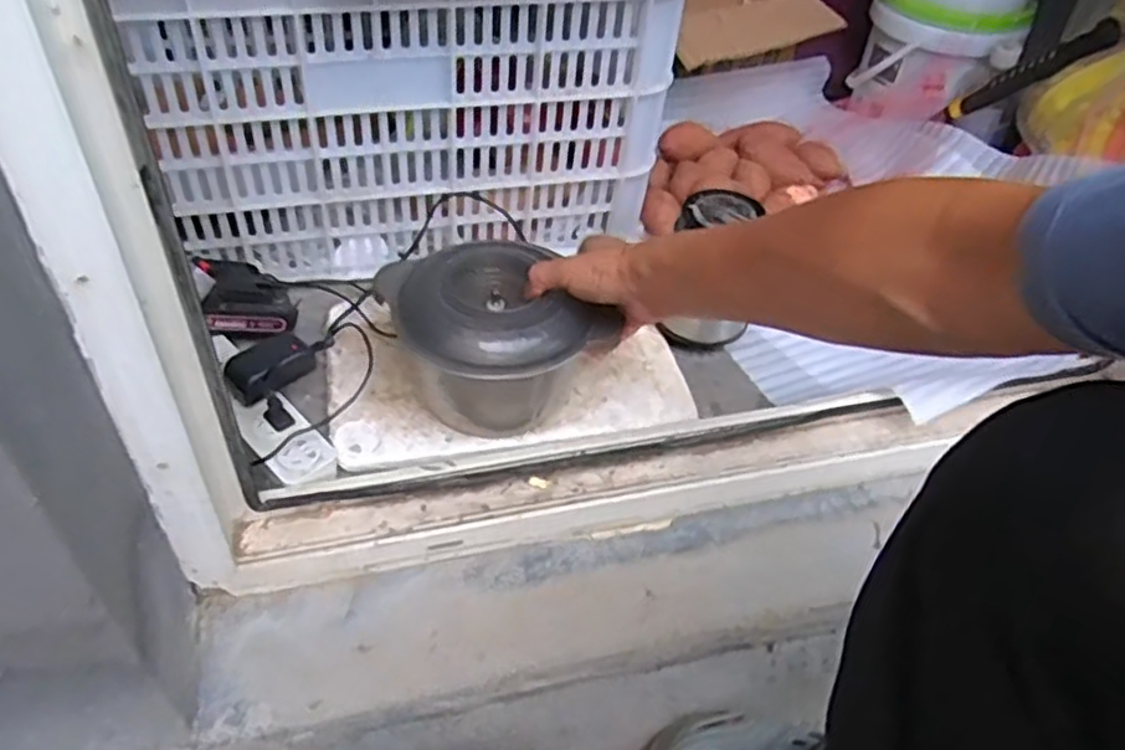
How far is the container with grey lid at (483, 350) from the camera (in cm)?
68.3
